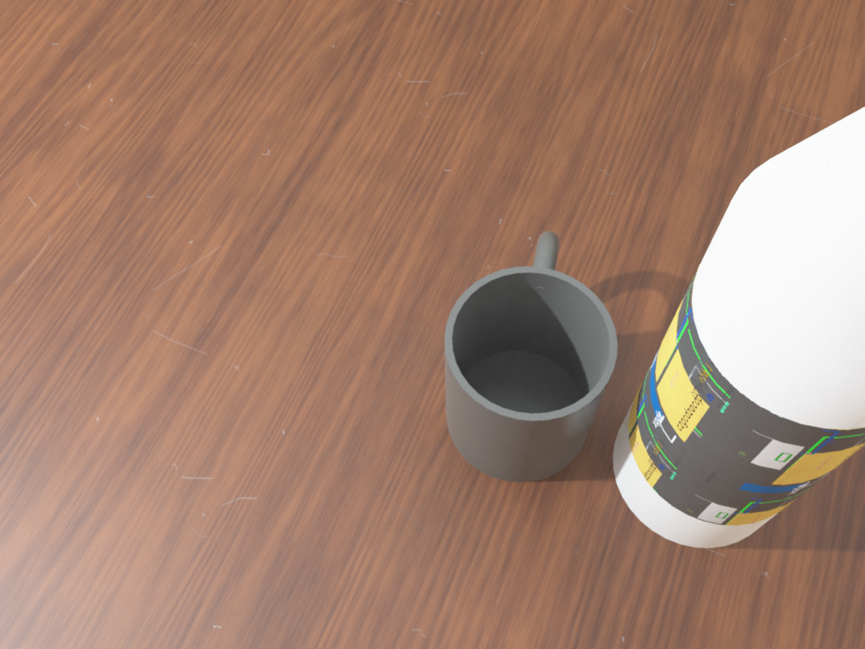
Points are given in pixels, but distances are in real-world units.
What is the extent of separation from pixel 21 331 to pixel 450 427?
0.749 feet

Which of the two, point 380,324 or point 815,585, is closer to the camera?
point 815,585

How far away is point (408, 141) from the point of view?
491 millimetres

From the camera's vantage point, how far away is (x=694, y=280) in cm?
27.2

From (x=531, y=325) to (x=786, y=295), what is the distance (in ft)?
0.61

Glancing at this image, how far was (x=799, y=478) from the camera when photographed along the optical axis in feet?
0.95

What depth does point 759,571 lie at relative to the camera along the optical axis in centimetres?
37.6

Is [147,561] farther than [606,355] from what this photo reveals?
Yes

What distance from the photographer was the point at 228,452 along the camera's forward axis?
0.41 m

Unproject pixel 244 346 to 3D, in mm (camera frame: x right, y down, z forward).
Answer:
(-95, 11, 432)

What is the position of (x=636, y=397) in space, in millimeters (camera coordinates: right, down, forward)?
(85, 30, 355)

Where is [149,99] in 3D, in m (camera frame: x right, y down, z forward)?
(-0.169, -0.134, 0.510)

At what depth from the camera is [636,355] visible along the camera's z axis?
425 millimetres

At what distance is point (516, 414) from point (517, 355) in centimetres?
9.7

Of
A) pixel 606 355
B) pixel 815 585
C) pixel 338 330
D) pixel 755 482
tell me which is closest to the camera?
pixel 755 482

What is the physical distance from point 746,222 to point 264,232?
0.29m

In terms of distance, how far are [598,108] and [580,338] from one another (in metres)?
0.18

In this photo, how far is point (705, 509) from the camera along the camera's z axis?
33.5 cm

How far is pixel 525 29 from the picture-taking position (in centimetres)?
53.0

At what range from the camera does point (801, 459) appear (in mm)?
273

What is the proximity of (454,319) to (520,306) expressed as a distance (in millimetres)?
47

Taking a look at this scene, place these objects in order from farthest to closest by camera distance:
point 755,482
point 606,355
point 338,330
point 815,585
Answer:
point 338,330 → point 815,585 → point 606,355 → point 755,482
